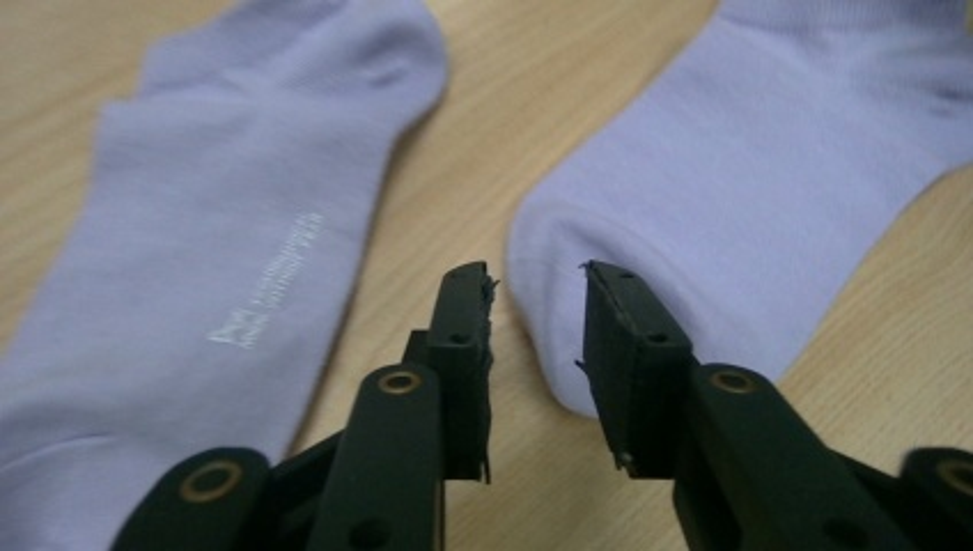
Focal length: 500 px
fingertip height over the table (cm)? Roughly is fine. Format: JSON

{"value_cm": 2}

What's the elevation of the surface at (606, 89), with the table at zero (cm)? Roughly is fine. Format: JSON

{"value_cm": 0}

